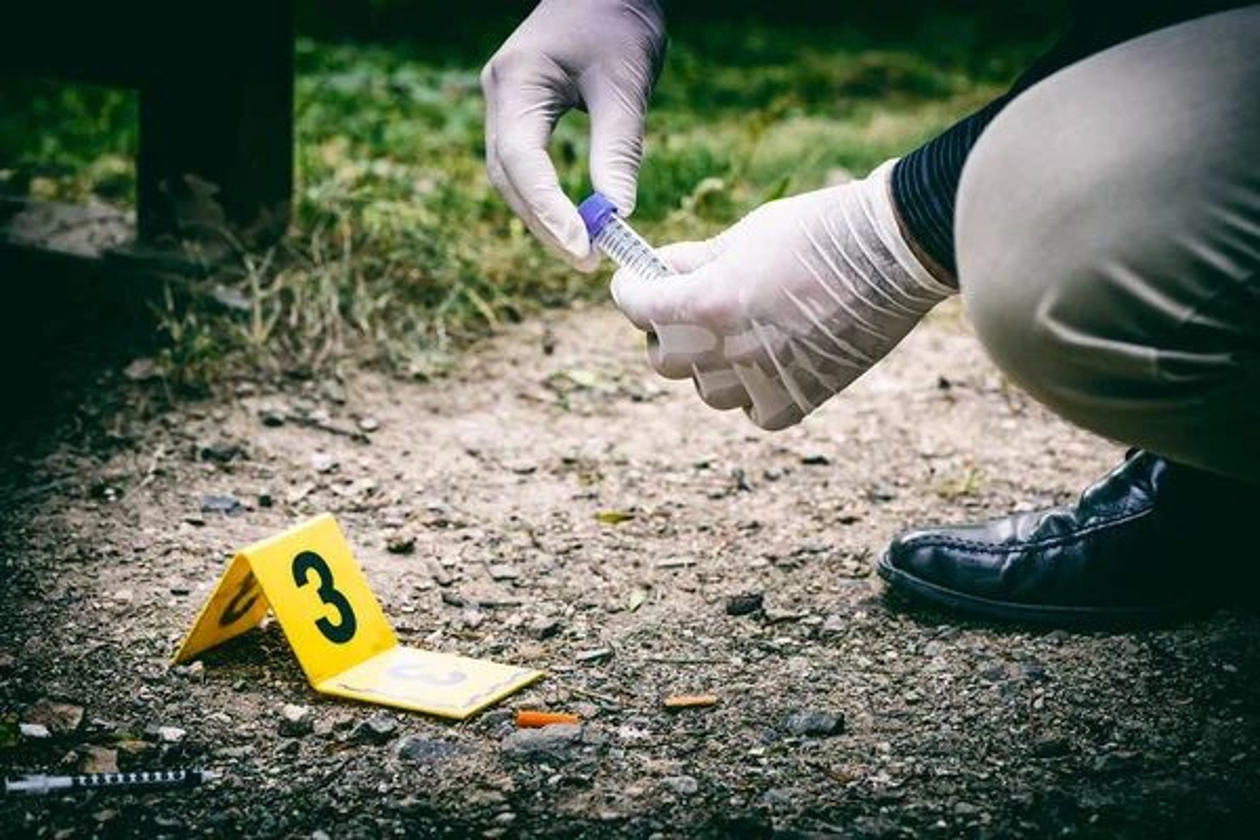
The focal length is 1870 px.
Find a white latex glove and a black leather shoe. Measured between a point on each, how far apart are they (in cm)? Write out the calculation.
White latex glove: at (786, 301), depth ≈ 101.8 cm
Black leather shoe: at (1093, 553), depth ≈ 106.3 cm
Gap across the image ≈ 22.7 cm
Depth gap = 106.3 - 101.8 = 4.5 cm
Straight-line distance = √(gap across the image² + depth gap²) = √(22.7² + 4.5²) = 23.1 cm
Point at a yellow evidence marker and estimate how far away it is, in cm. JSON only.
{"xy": [343, 628], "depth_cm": 100.0}
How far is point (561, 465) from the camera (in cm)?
130.0
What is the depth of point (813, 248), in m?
1.014
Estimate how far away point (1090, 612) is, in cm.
105.4
